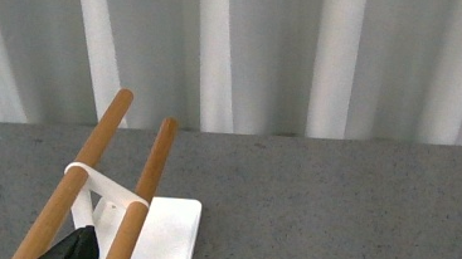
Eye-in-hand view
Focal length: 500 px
| remaining stroke from the fingertips to the white bracket located at x=108, y=192 | 22.2 cm |
| the white bracket located at x=108, y=192 left/right of gripper | Left |
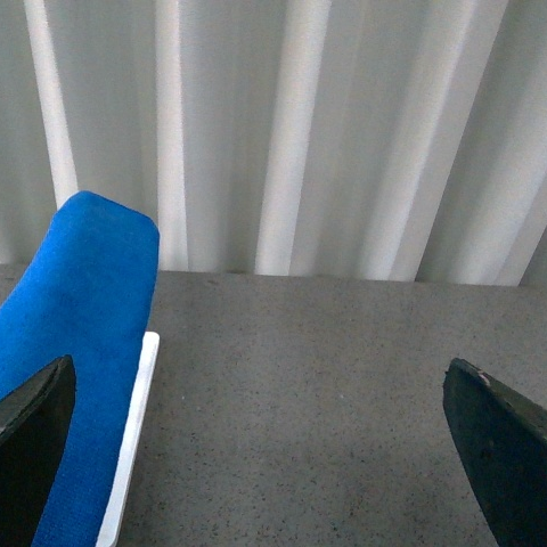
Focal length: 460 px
| remaining stroke from the fingertips to the white tray located at x=135, y=434 | 21.4 cm |
| the white tray located at x=135, y=434 left/right of gripper | Left |
